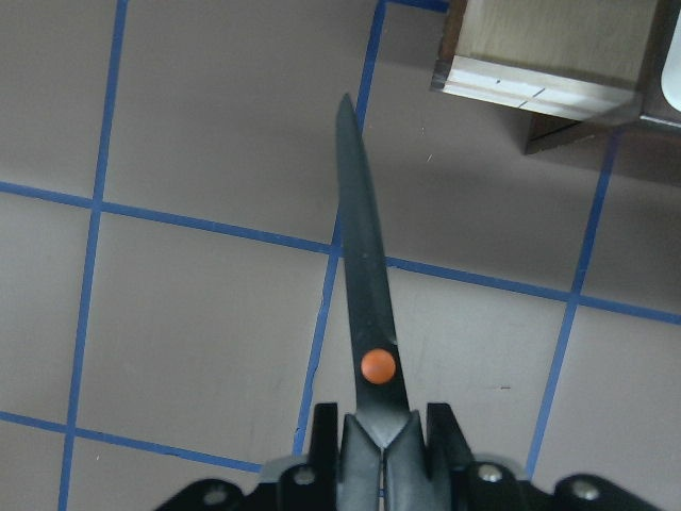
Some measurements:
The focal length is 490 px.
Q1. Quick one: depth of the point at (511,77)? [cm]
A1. It's roughly 29.5 centimetres from the lens.

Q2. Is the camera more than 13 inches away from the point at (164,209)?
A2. yep

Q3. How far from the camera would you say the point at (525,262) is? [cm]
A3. Close to 48.1 centimetres.

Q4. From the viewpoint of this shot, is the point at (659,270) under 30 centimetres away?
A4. nope

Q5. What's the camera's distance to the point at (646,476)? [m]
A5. It's roughly 0.505 metres from the lens.

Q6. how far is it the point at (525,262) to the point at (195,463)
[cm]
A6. Somewhere around 39.9 centimetres.

